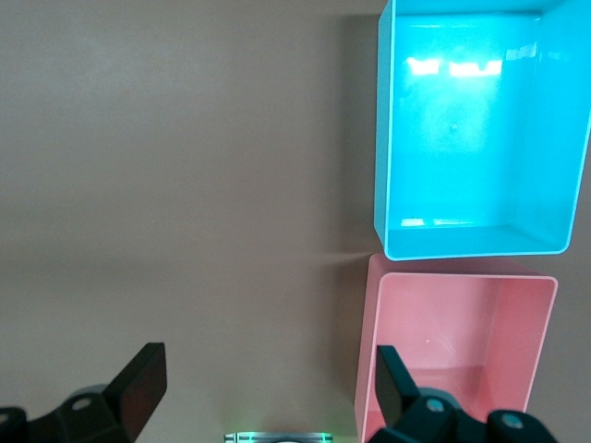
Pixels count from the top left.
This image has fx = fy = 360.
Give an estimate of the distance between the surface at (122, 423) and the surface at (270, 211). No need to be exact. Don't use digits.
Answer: Forty-two centimetres.
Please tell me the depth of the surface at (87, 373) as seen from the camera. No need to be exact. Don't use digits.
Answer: Fifty-nine centimetres.
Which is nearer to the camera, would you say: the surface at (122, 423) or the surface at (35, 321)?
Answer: The surface at (122, 423).
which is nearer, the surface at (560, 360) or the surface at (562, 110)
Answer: The surface at (562, 110).
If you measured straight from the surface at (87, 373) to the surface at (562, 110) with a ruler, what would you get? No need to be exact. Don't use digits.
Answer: Eighty centimetres.
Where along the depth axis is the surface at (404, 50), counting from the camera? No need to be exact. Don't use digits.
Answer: Forty-seven centimetres.
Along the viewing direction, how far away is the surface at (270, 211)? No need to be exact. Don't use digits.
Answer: Fifty-two centimetres.
